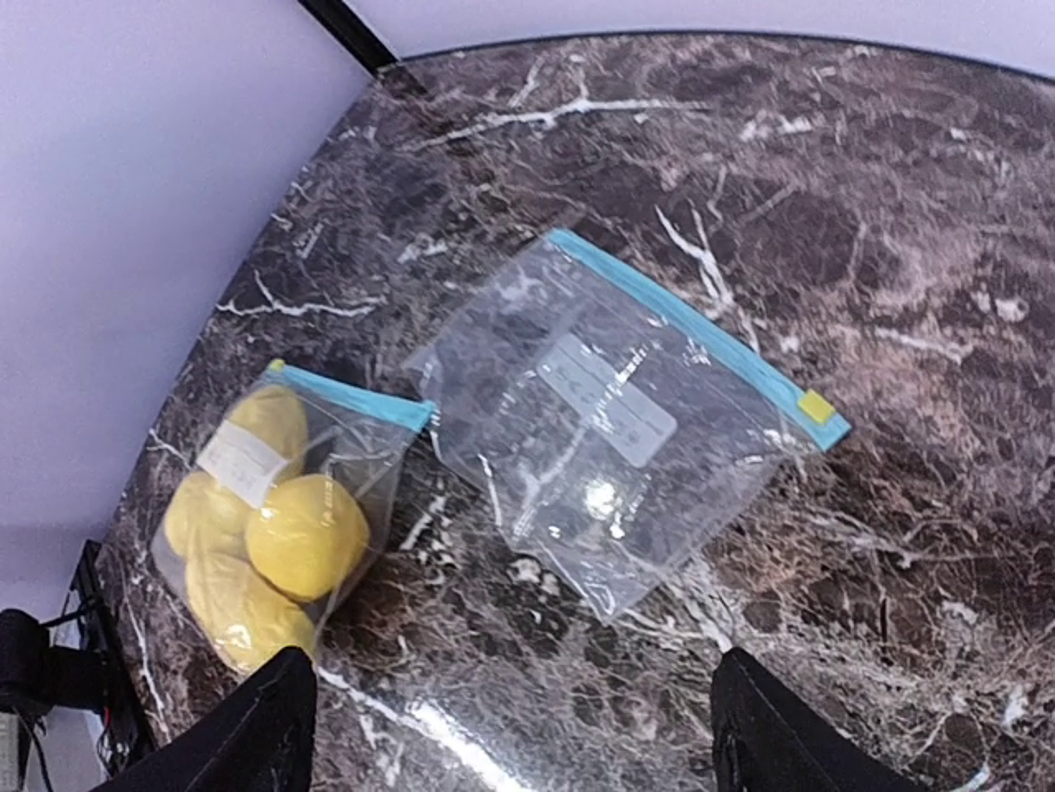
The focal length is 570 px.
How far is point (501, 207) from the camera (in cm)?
36.8
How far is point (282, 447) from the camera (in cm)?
30.3
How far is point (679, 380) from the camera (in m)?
0.255
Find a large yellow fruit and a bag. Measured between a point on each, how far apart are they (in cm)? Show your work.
Large yellow fruit: at (309, 532), depth: about 26.1 cm
Bag: at (617, 428), depth: about 26.2 cm
Gap in the image plane: about 15.8 cm
Depth gap = 26.2 - 26.1 = 0.1 cm
Distance = sqrt(gap in the image plane^2 + depth gap^2) = sqrt(15.8^2 + 0.1^2) = 15.8 cm
